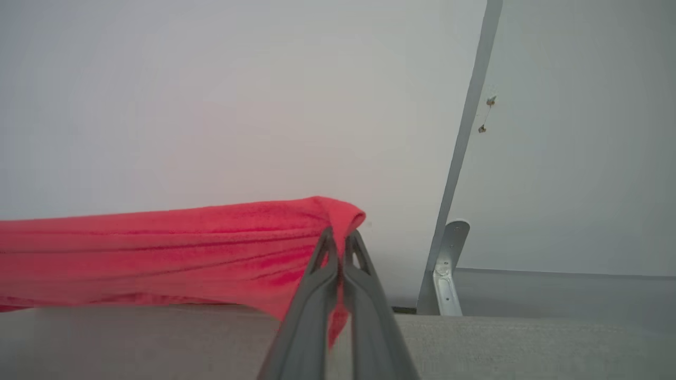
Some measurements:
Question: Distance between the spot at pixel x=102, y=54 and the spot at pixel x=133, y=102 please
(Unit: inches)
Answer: 2.2

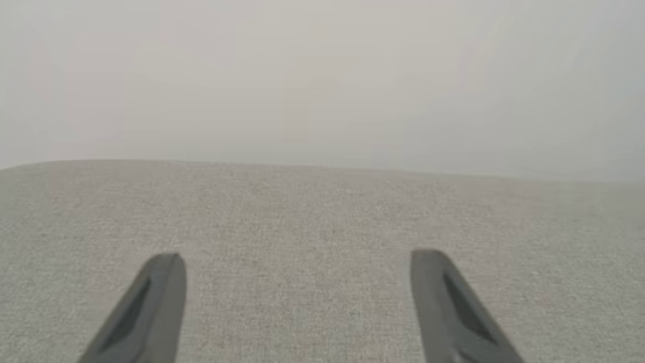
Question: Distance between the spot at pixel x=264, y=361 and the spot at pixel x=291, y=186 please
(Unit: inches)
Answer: 8.0

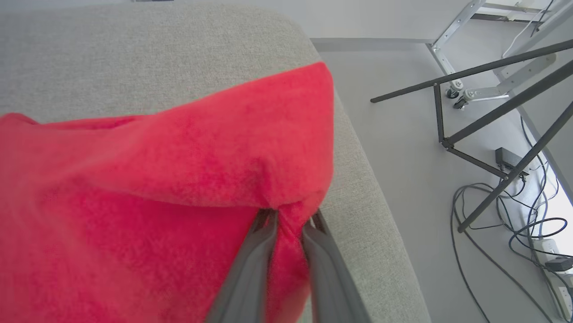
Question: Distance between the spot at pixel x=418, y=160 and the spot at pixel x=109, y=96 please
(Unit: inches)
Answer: 34.7

